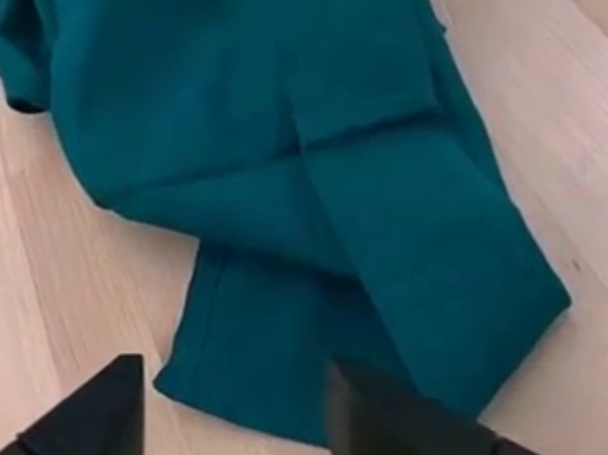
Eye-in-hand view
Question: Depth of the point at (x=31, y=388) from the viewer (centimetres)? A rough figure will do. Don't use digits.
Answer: twenty-six centimetres

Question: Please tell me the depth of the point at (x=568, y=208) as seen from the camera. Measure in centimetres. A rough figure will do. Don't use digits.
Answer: twenty-two centimetres

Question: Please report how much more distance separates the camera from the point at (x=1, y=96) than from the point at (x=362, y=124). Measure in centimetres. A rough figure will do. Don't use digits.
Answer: ten centimetres

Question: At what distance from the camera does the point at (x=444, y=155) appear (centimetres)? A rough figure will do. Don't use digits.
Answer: twenty-three centimetres

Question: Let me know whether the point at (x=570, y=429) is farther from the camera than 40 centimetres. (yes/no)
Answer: no

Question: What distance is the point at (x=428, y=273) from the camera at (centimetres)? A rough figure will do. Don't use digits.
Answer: twenty-two centimetres

